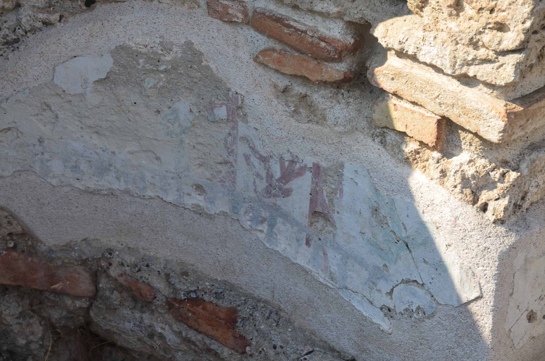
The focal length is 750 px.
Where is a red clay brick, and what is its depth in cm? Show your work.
Location: (303, 36)
Endpoints: (252, 17), (352, 52)
Apparent size = √((352 - 252)² + (52 - 17)²) = 106 px
Real size ≈ 25.0 cm
Distance = focal length · real size / apparent size = 750 · 25.0 / 106 = 176.9 cm
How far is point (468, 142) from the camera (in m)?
1.629
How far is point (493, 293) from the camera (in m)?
1.661
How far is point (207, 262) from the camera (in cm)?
215.6
